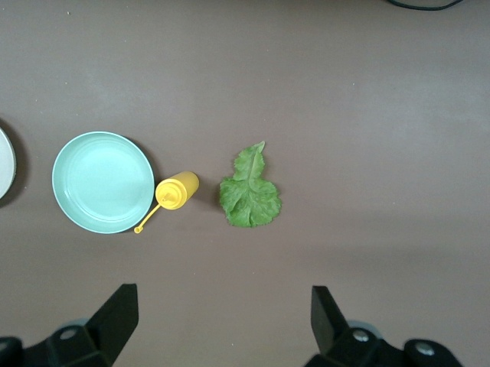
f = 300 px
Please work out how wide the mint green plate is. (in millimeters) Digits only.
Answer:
199
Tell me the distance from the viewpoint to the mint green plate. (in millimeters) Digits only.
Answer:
582
